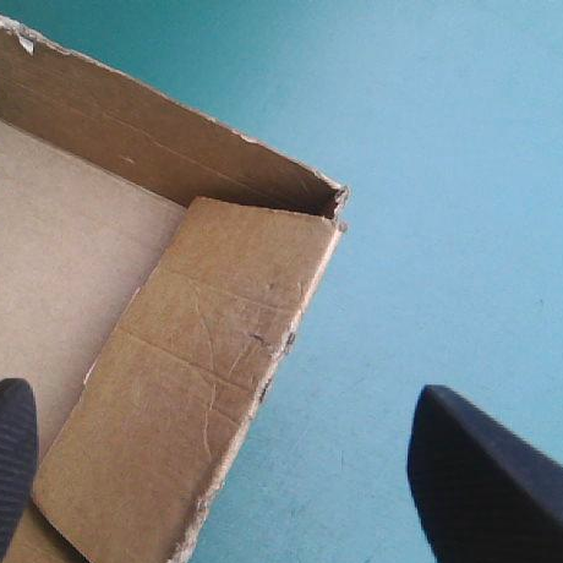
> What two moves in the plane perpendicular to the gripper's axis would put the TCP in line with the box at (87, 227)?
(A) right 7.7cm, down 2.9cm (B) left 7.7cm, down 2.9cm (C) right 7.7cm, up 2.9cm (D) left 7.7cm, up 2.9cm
B
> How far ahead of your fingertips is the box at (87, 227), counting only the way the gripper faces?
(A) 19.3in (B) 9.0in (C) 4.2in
B
